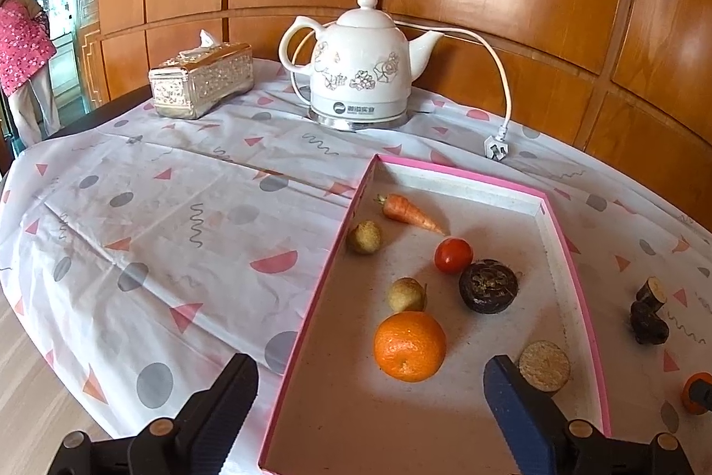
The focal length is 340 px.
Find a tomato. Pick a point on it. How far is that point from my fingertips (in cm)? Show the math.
Where the fingertips would meet: at (369, 353), depth ≈ 13.1 cm
Tomato: at (453, 255), depth ≈ 24.2 cm
Forward = object depth - fingertip depth = 24.2 - 13.1 = 11.1 cm
Right of the fingertips ≈ 6.1 cm
Down from the fingertips ≈ -4.2 cm
Distance = √(forward² + right² + down²) = √(11.1² + 6.1² + (-4.2)²) = 13.3 cm
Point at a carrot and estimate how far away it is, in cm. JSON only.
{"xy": [411, 214], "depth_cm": 28.6}
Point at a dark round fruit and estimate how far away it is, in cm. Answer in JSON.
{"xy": [488, 285], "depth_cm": 22.2}
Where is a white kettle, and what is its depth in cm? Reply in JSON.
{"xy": [359, 64], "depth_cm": 37.7}
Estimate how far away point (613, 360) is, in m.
0.22
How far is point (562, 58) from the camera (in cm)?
37.9
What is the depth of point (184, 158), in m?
0.37
